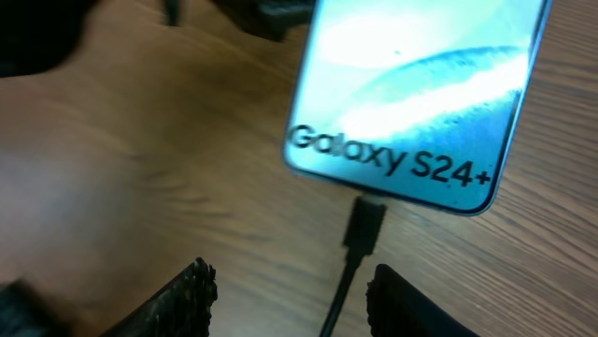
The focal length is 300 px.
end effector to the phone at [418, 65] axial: 3.4 cm
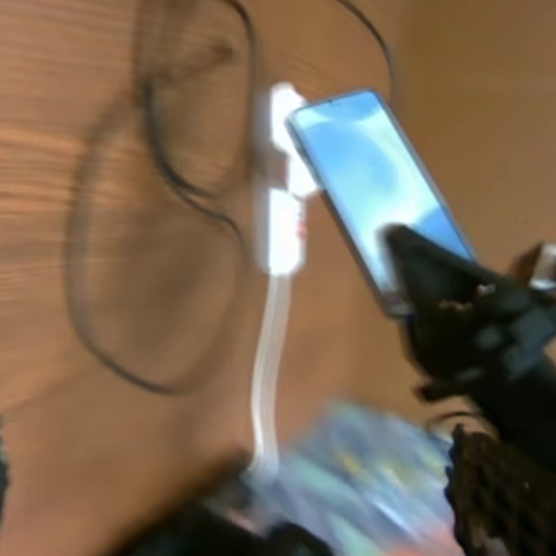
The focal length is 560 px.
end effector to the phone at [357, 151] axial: 30.1 cm
